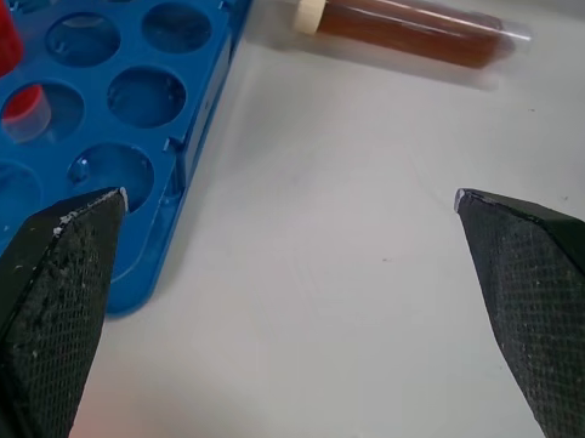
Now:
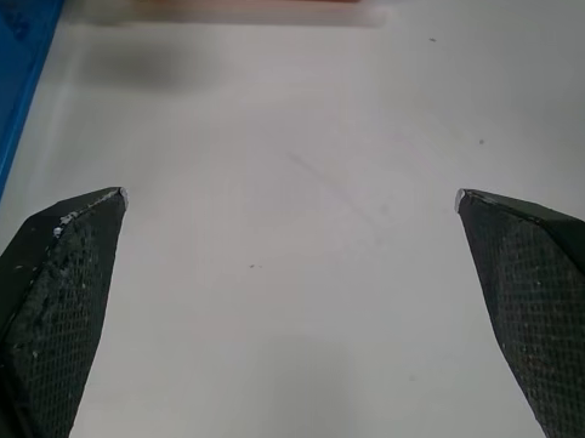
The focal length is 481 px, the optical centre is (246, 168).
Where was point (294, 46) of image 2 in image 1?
[425, 94]
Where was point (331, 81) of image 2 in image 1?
[453, 127]
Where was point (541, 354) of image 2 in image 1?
on the gripper
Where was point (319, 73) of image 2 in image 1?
[444, 119]
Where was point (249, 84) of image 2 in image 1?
[390, 117]
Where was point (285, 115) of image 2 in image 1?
[417, 147]
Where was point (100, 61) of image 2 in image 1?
[274, 77]
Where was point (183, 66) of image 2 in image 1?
[340, 93]
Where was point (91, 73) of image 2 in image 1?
[267, 85]
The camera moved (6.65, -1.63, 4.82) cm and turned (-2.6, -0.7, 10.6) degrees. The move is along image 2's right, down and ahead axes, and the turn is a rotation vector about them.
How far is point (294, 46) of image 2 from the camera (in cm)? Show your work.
In image 1: (425, 94)
Lens distortion: small
Without the rotation = (425, 94) rotated by (2.6, 0.7, -10.6) degrees = (414, 38)
Shift in x = 414 - 294 = 120 px
Pixels from centre = 414 - 246 = 168 px
Depth = (focal length * move right - pixels from centre * move ahead) / shift = (481 * 6.65 - 168 * 4.82) / 120 = (3198.65 - 809.76) / 120 = 2388.89 / 120 = 19.9 cm
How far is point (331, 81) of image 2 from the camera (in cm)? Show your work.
In image 1: (453, 127)
Lens distortion: small
Without the rotation = (453, 127) rotated by (2.6, 0.7, -10.6) degrees = (448, 66)
Shift in x = 448 - 331 = 117 px
Pixels from centre = 448 - 246 = 202 px
Depth = (focal length * move right - pixels from centre * move ahead) / shift = (481 * 6.65 - 202 * 4.82) / 117 = (3198.65 - 973.64) / 117 = 2225.01 / 117 = 19.0 cm
